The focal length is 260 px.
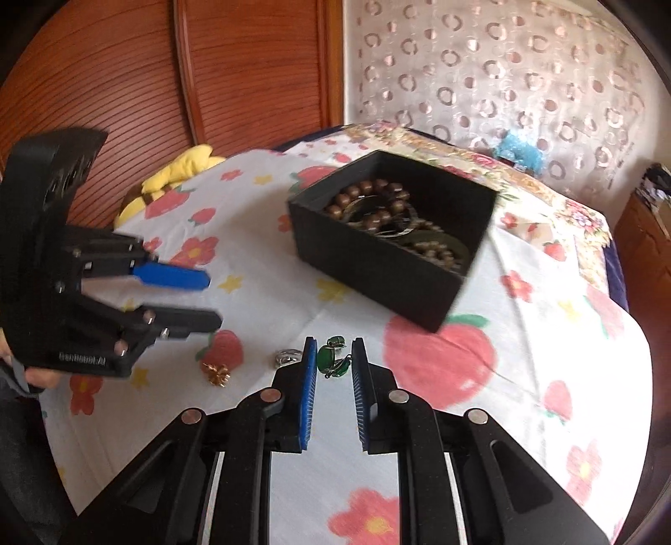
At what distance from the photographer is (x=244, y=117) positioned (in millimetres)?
809

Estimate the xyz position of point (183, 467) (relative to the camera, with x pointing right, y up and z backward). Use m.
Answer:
(-0.039, -0.047, -0.045)

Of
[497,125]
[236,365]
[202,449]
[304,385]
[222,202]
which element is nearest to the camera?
[202,449]

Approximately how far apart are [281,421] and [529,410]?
15.7 cm

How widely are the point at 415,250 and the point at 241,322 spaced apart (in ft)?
0.48

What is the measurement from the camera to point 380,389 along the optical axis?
8.5 centimetres

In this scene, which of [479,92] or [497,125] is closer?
[479,92]

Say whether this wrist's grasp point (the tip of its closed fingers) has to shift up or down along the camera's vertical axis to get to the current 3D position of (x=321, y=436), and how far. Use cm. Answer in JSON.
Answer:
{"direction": "down", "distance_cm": 4.8}

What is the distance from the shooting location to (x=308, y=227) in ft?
0.57

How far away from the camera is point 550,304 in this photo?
17.0 centimetres

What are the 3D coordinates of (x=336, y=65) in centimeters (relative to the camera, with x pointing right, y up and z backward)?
(1.5, 175.6, -154.3)

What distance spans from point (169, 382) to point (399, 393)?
0.497ft

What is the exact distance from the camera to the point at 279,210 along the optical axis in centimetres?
26.3

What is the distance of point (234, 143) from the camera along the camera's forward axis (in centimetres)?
84.0

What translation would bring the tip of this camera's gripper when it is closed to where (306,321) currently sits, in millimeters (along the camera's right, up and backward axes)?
(-20, 10, -44)

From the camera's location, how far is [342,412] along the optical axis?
132 mm

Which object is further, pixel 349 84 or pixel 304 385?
pixel 349 84

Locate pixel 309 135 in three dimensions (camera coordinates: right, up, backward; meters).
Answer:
(-0.112, 0.673, -1.044)

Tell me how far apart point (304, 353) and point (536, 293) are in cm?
20.7

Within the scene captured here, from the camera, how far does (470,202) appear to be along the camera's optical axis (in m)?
0.20

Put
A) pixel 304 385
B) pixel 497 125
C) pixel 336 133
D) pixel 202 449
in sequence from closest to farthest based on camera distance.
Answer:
pixel 202 449, pixel 304 385, pixel 336 133, pixel 497 125

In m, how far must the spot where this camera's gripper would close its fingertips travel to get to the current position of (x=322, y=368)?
0.01

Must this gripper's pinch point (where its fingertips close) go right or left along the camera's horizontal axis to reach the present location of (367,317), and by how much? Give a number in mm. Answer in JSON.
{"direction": "right", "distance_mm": 21}

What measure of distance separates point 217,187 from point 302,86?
0.98 meters

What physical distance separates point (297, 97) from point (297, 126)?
14.9 centimetres

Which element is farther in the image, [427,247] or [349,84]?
[349,84]

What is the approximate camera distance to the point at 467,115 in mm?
1401
